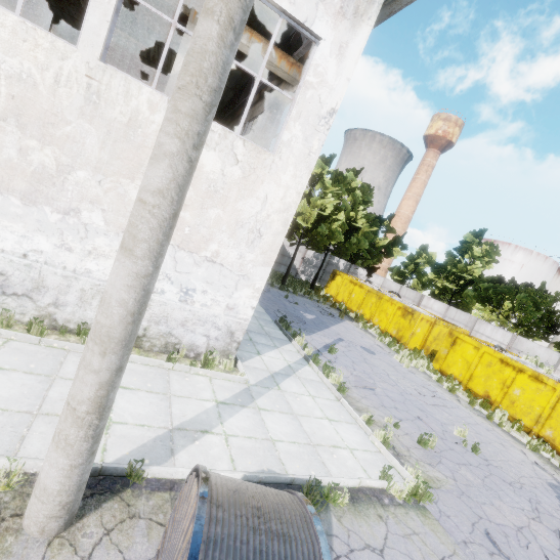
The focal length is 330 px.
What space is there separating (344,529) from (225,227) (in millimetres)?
6216

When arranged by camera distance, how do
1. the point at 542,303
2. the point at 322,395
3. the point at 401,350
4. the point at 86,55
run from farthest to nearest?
the point at 542,303 → the point at 401,350 → the point at 322,395 → the point at 86,55

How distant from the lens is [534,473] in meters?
10.2

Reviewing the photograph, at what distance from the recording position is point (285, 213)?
8.09 meters

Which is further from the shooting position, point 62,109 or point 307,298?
point 307,298

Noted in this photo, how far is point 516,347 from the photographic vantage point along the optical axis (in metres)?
22.1

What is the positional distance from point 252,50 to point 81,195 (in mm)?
6478

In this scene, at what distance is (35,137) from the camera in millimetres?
6092

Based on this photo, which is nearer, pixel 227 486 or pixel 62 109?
pixel 227 486

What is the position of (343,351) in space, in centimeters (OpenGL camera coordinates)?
(289, -329, -1484)

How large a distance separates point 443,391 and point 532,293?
17825mm

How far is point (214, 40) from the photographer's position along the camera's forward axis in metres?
2.72

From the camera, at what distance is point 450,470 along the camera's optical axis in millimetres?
8206

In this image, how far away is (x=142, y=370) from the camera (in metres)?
6.99

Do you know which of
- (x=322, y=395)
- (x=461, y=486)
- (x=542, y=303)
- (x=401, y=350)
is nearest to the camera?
(x=461, y=486)

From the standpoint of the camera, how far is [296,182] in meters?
7.98

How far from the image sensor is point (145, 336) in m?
7.76

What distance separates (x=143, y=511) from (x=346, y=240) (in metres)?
26.9

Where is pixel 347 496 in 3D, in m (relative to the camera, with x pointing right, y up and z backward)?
(1.14, -3.65, -5.41)

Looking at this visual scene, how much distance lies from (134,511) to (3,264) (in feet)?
17.7

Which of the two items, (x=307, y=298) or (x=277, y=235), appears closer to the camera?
(x=277, y=235)

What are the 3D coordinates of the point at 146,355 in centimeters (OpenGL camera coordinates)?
(-311, -178, -762)

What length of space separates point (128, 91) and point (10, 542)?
274 inches
